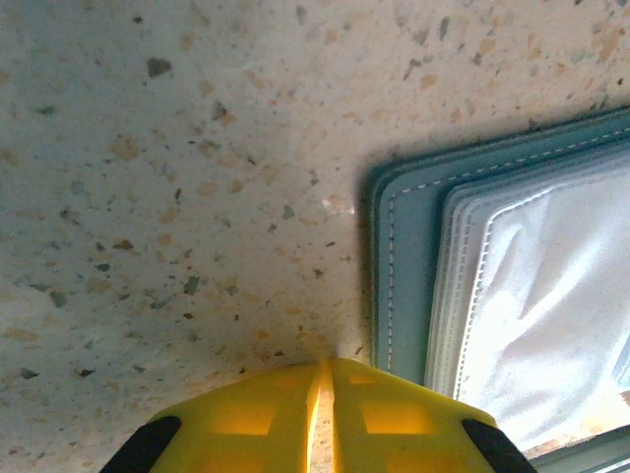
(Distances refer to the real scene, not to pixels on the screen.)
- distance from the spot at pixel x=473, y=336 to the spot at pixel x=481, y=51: 0.059 m
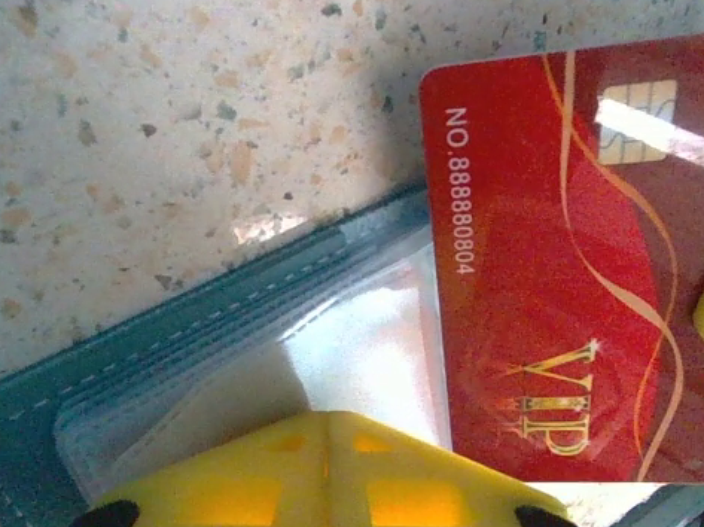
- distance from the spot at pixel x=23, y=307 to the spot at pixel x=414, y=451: 0.052 m
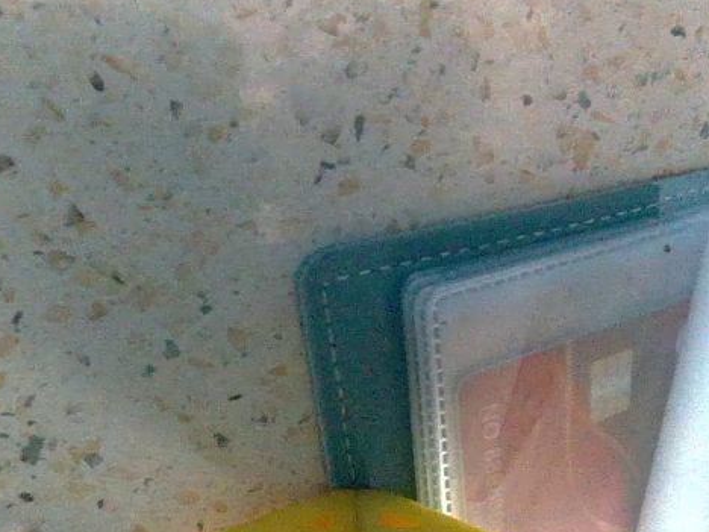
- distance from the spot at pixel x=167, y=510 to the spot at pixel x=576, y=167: 0.078 m
